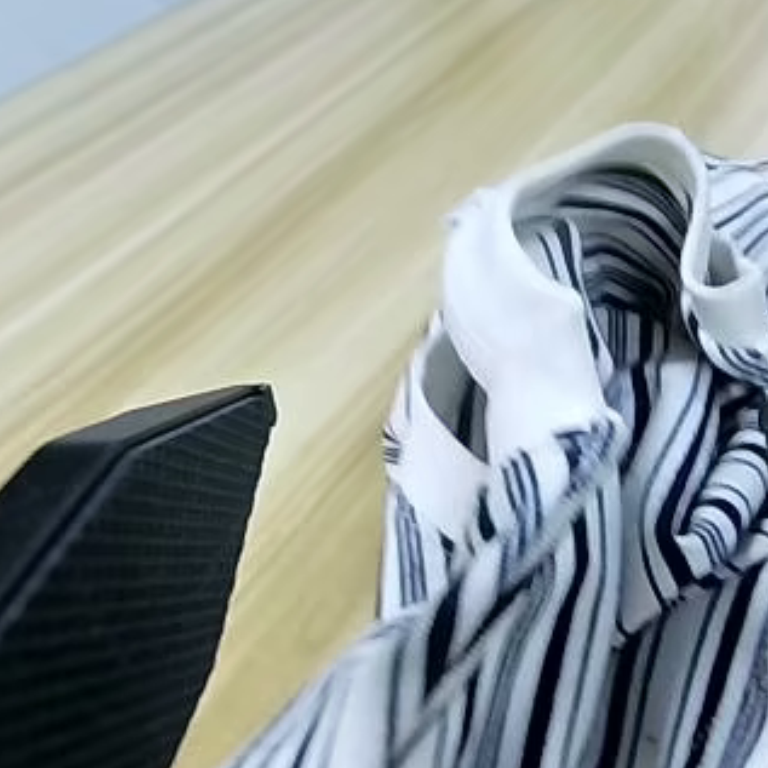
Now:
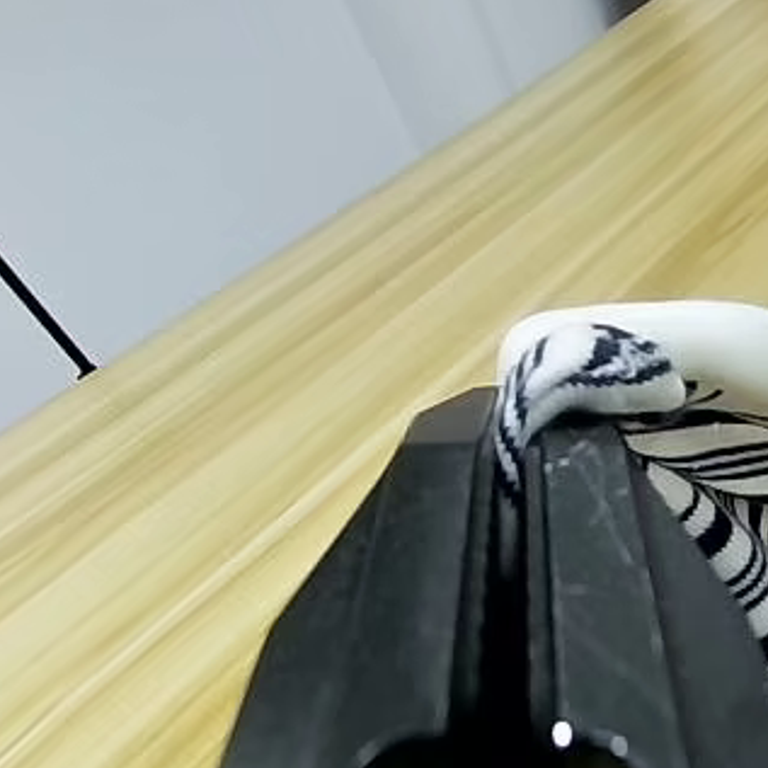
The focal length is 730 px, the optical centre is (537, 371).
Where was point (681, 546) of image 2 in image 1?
on the gripper
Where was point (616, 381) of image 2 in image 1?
moved
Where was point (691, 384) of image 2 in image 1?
moved
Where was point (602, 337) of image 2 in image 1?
moved
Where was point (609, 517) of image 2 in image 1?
moved
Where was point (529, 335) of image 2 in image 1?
moved
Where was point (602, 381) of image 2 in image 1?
moved
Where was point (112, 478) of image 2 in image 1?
out of view
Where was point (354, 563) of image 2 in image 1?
on the gripper
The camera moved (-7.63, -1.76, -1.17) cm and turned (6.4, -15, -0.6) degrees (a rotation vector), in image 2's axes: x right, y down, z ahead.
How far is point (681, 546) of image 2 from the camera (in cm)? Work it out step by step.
Same point in image 1: it moves with the camera, so can't triangulate
Depth ≈ 6.5 cm
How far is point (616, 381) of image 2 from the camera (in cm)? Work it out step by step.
Same point in image 1: it moved, so can't triangulate
Depth ≈ 7.9 cm
